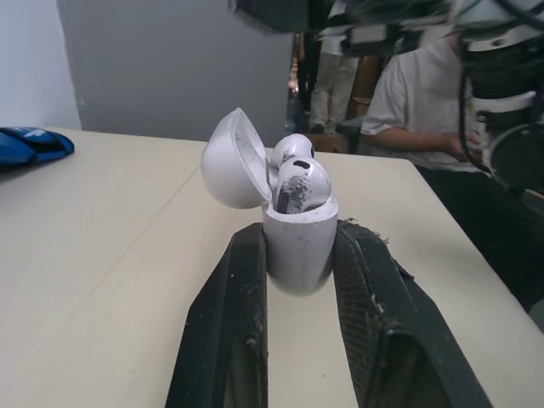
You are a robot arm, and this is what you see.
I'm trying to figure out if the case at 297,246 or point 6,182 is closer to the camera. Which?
case at 297,246

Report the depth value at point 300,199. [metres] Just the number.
0.081

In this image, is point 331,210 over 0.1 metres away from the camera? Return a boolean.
false

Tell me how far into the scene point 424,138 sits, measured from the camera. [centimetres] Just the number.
94.5

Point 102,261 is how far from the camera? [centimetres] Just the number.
31.9

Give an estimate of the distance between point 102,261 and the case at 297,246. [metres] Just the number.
0.296

